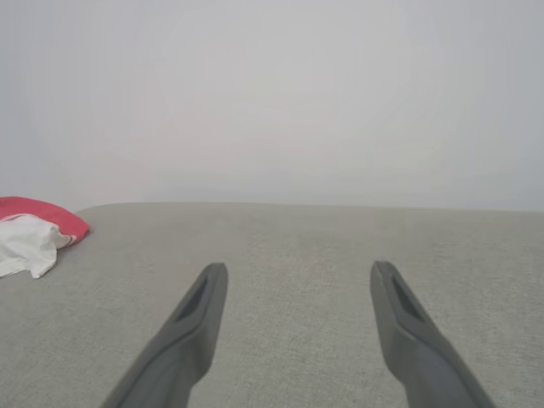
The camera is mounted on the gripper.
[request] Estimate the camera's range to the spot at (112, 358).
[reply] The camera is 30.7 cm from the spot at (112, 358).
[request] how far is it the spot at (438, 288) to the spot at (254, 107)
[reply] They're about 42.9 cm apart.
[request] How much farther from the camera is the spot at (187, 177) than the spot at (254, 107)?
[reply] 12.6 cm.
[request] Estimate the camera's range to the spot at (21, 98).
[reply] 78.4 cm.
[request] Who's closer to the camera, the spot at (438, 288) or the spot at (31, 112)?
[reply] The spot at (438, 288), I think.
